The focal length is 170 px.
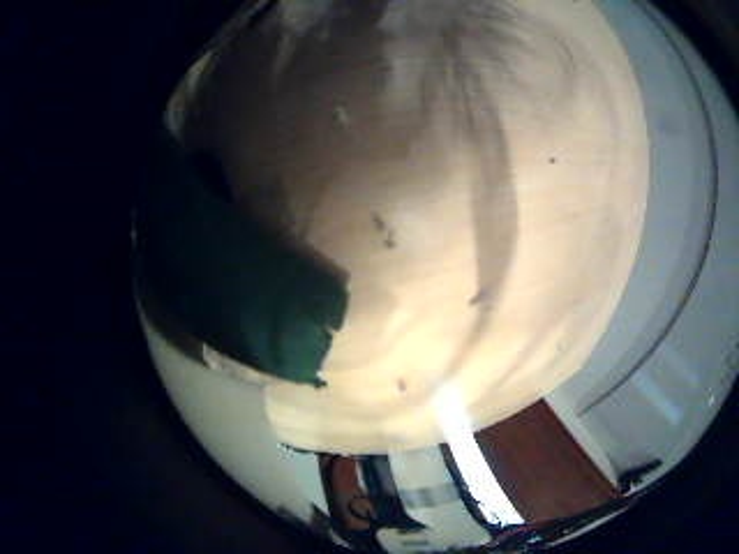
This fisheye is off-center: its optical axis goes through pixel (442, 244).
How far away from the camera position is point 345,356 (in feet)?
0.181

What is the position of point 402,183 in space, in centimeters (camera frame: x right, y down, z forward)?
(-1.0, -1.5, 4.1)

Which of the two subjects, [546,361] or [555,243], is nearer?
[555,243]

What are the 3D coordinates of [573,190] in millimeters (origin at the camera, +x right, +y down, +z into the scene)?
(55, -23, 61)

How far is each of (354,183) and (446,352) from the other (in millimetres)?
74

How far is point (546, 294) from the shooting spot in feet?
0.252

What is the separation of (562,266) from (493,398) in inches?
4.93

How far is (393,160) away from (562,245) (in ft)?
0.247

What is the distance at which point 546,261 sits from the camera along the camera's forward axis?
68 millimetres

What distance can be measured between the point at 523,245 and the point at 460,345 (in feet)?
0.167

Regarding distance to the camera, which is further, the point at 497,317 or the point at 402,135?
the point at 497,317

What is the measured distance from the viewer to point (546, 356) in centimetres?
11.1

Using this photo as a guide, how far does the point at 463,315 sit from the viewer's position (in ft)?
0.210

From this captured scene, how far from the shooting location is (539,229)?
0.200ft

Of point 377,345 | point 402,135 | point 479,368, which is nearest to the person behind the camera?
point 402,135

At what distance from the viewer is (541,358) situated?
0.110 meters

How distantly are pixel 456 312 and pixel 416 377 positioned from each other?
4.4 cm

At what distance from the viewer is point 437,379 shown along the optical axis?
0.077 metres

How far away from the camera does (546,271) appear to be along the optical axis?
0.070m

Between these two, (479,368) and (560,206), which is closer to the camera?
(560,206)

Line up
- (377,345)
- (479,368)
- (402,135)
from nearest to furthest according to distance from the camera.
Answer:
(402,135) < (377,345) < (479,368)

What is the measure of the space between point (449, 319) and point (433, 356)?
0.023 meters

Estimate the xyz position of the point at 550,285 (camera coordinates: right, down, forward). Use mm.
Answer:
(53, 20, 75)
